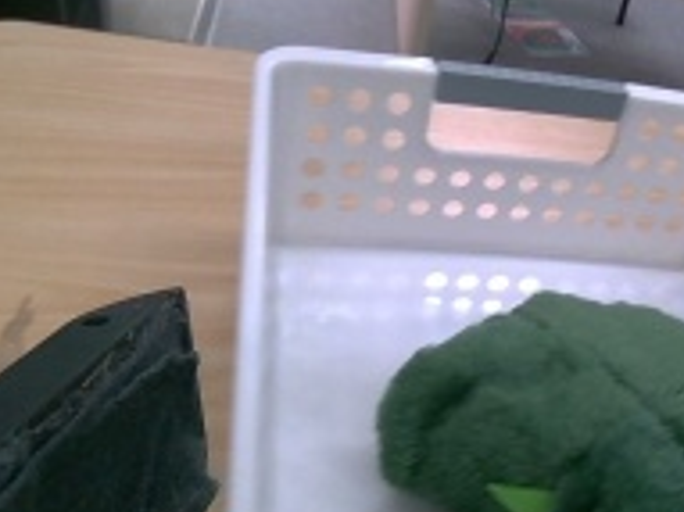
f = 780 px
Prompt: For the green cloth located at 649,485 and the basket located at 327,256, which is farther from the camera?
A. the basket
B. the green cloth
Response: A.

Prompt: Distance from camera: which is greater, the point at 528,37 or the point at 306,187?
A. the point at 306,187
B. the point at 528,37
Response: B.

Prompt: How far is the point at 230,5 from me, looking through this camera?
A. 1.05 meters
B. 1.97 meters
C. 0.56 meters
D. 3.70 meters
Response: B.

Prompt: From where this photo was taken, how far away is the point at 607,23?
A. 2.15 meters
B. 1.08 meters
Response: A.

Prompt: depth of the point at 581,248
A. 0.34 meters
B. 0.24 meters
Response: A.

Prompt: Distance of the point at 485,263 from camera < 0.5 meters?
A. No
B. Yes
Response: B.

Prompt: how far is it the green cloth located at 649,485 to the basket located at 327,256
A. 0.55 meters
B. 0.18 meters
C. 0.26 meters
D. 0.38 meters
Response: B.

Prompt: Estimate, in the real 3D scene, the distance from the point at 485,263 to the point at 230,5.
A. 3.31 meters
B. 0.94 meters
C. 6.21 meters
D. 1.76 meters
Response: D.

